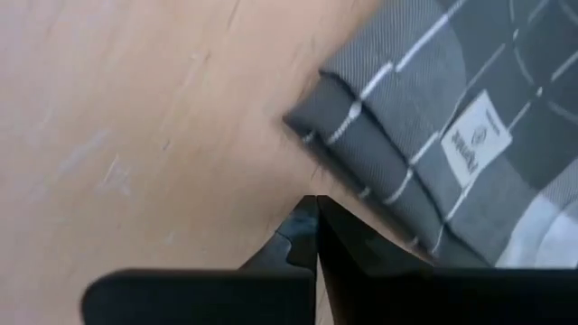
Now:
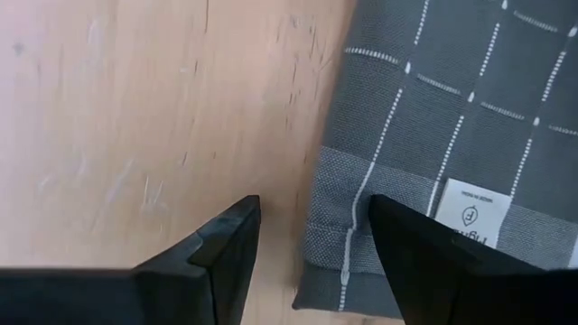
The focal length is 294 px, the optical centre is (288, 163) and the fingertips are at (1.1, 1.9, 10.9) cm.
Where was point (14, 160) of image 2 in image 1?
out of view
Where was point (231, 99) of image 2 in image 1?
[234, 96]
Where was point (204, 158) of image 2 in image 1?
[190, 146]
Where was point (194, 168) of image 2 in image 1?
[176, 151]
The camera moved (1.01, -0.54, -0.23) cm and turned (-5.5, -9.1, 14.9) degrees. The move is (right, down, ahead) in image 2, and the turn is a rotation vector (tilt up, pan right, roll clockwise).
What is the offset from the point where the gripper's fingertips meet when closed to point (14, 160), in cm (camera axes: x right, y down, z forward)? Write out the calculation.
In image 1: out of view, so can't triangulate
Depth ≈ 9.1 cm
Right of the camera ≈ -8.6 cm
Down from the camera ≈ -0.1 cm
From the fingertips = (right, down, depth) - fingertips = (-8.6, -0.1, 9.1) - (1.1, 1.9, 10.9) = (-9.7, -2.0, -1.8) cm
Is that point where the fingertips would close? no
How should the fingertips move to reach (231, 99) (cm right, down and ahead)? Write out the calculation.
In image 1: (234, 96)
Lens distortion: small
Corrected for the turn = (234, 96) rotated by (5.5, 9.1, -14.9) degrees = (261, 78)
Disparity in x = 261 - 231 = 30 px
Pixels from centre = 261 - 288 = -27 px
Depth = (focal length × move right - pixels from centre × move ahead) / disparity = (294 × 1.01 - (-27) × (-0.23)) / 30 = (296.94 - 6.21) / 30 = 290.73 / 30 = 9.7 cm
Right of the camera = (x - centre x) × depth / focal length = (231 - 288) × 9.7 / 294 = -1.9 cm
Down from the camera = (y - centre y) × depth / focal length = (99 - 163) × 9.7 / 294 = -2.1 cm
From the fingertips = (right, down, depth) - fingertips = (-1.9, -2.1, 9.7) - (1.1, 1.9, 10.9) = (-3.0, -4.0, -1.2) cm
Is that point where the fingertips would close? no
